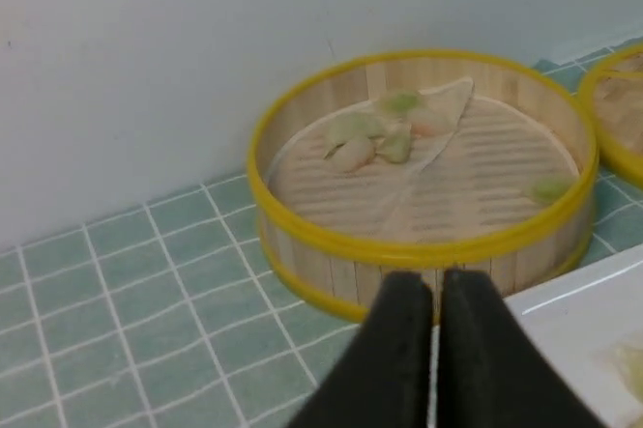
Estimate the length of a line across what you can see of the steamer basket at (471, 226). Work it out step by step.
Physical span ≈ 24.2 cm
Opposite edges: (257, 207), (597, 147)
Span in pixels = √((597 - 257)² + (207 - 147)²) = 345 px
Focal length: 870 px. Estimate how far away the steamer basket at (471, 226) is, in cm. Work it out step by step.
Distance from the camera = focal length × physical span / span in pixels = 870 × 24.2 / 345 = 61.0 cm
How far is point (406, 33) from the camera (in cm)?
75.4
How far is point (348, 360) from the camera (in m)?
0.090
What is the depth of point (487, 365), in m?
0.089
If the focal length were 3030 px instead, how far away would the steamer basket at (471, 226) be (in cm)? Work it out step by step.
Distance from the camera = focal length × physical span / span in pixels = 3030 × 24.2 / 345 = 212.5 cm
